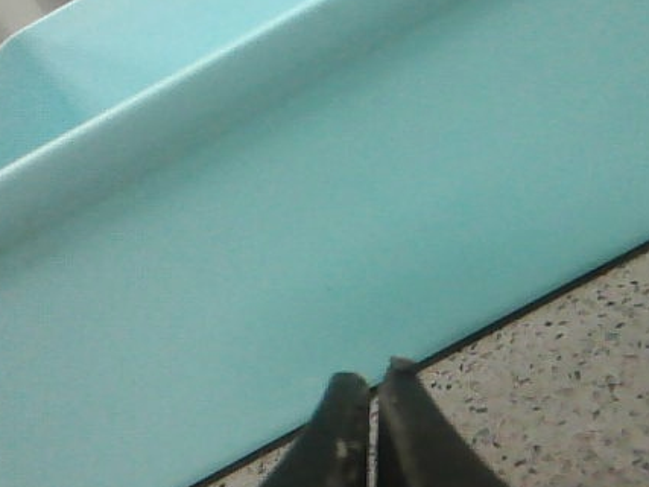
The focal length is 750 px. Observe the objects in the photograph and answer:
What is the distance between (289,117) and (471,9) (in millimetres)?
44

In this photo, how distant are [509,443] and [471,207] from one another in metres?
0.057

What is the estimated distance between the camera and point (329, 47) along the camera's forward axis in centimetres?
15.3

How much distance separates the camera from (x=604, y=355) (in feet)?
0.598

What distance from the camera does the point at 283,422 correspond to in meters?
0.205

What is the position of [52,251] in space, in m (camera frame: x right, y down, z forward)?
(-0.058, 0.002, 0.164)

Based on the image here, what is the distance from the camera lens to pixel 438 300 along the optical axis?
7.62 inches

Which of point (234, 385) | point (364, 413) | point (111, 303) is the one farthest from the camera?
point (234, 385)

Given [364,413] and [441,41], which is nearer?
[364,413]

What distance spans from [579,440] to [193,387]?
9.4 cm

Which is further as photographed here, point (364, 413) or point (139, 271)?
point (139, 271)

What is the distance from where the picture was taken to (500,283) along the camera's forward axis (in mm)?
195

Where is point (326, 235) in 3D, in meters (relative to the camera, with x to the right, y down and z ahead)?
(0.000, -0.002, 0.175)

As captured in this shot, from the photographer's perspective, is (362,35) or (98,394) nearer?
(362,35)

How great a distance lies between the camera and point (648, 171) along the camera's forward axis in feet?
0.611

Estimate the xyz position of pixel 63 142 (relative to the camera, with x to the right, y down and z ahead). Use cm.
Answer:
(-5.1, -2.0, 15.2)

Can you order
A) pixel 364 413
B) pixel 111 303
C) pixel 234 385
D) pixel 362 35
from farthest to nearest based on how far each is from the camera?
1. pixel 234 385
2. pixel 111 303
3. pixel 362 35
4. pixel 364 413

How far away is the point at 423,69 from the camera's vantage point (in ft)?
0.523

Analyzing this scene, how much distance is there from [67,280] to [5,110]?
230 millimetres

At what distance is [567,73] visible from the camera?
167 millimetres

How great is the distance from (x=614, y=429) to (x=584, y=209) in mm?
56

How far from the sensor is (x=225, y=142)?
0.520 ft

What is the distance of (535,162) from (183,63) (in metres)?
0.314
